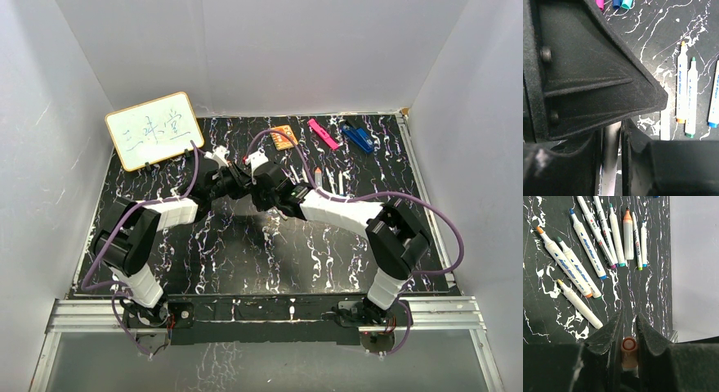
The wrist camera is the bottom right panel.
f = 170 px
the white-barrelled marker pen located at (629, 349) distance to camera: 118 mm.
the spot at pixel (545, 384)–the white-barrelled marker pen located at (629, 349) distance: 93 mm.
more distant of the spot at pixel (565, 214) / the spot at pixel (700, 313): The spot at pixel (700, 313).
camera-to-spot at pixel (545, 384) distance: 30 mm.
the spot at pixel (543, 216) camera distance: 194 mm.
